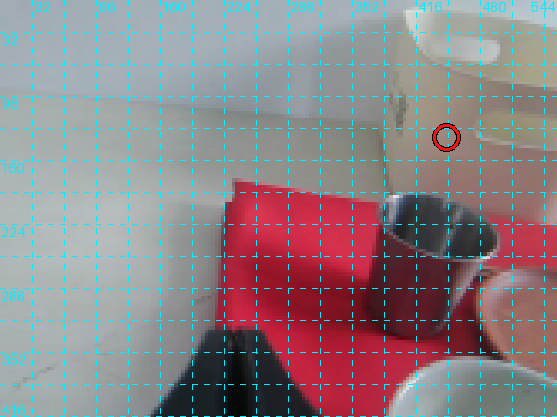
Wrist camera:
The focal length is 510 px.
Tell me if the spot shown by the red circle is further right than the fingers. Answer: yes
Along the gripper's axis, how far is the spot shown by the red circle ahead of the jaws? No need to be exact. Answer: 349 mm
